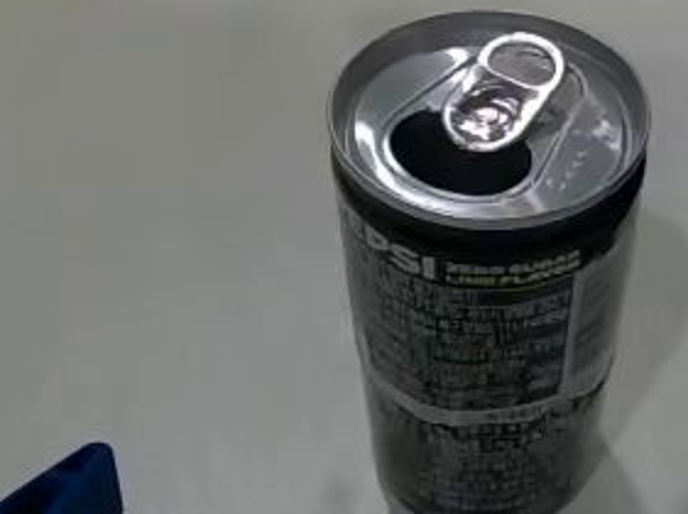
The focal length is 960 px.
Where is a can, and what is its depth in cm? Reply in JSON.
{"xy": [486, 206], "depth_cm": 14.4}
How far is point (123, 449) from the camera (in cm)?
22.7
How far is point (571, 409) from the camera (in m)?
0.188
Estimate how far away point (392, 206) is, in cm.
14.3
